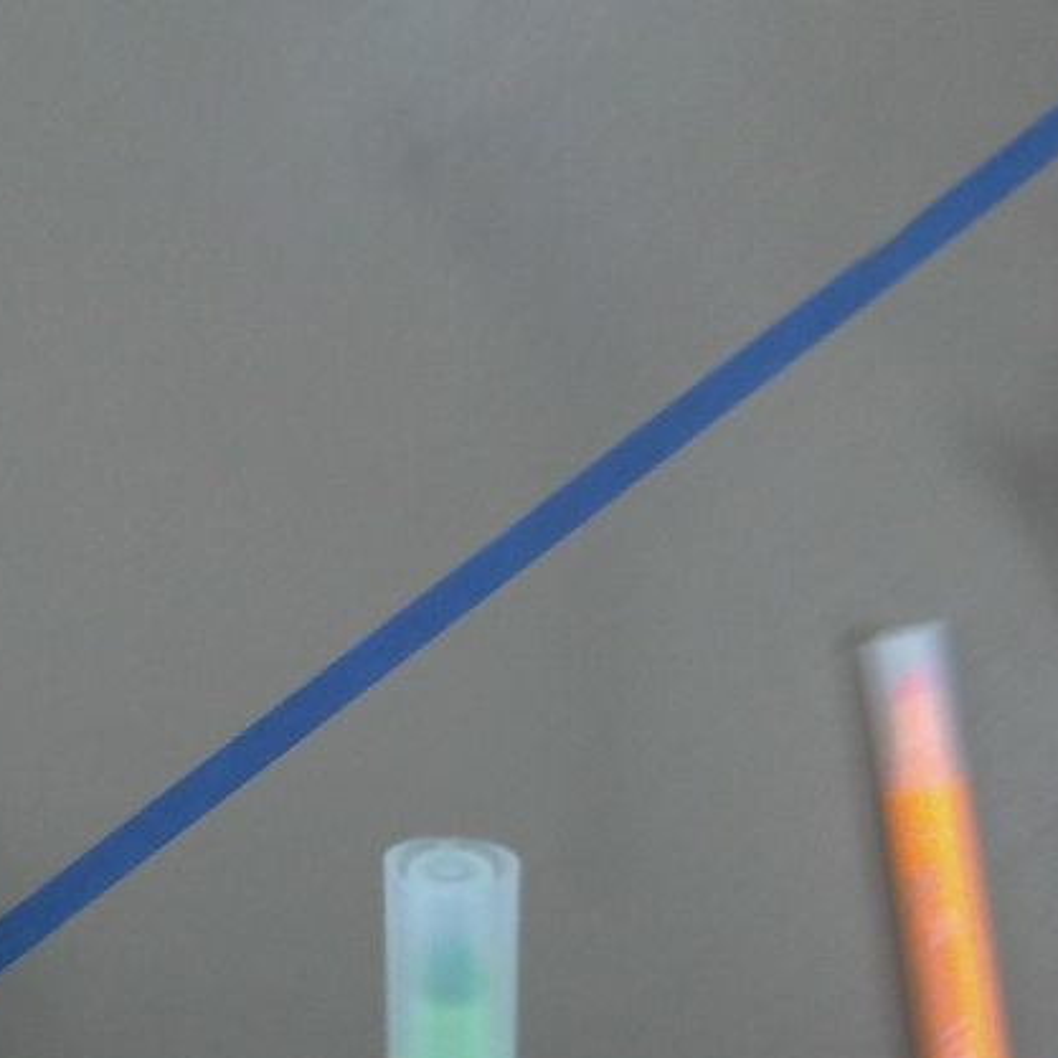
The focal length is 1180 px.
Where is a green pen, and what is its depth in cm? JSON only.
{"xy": [450, 886], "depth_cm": 13.4}
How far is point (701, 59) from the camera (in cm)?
28.2
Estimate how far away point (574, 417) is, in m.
0.28
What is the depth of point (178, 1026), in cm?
26.8
